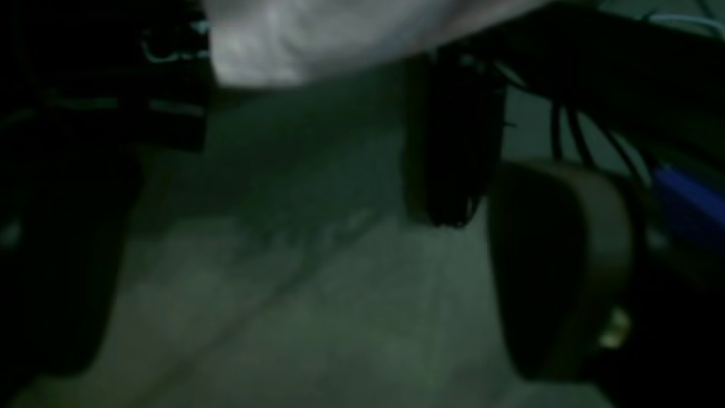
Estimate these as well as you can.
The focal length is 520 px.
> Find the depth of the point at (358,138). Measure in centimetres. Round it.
98cm.
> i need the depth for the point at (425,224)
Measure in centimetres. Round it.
109cm.
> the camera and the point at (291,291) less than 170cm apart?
Yep.
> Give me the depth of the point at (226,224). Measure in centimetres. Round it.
103cm.
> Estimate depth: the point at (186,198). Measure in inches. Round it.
39in.
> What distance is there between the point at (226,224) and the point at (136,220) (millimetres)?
180mm.
